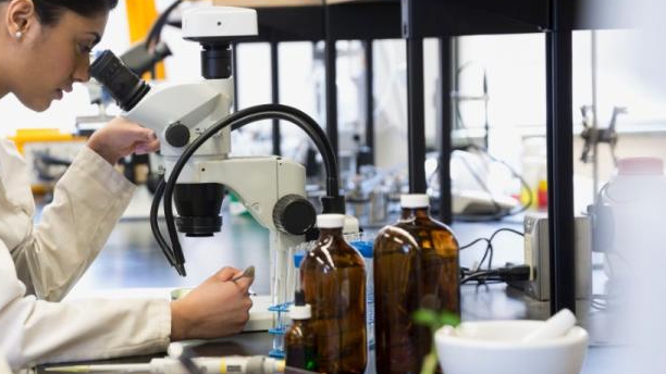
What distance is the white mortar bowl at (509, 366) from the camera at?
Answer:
1.83 m
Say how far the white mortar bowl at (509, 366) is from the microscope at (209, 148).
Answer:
0.63 m
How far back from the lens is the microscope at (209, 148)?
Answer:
2.33 m
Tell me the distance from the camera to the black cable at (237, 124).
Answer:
2.28 m
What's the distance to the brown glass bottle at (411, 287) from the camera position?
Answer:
2.00 m
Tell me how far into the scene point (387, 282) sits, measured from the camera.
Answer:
2.01 m
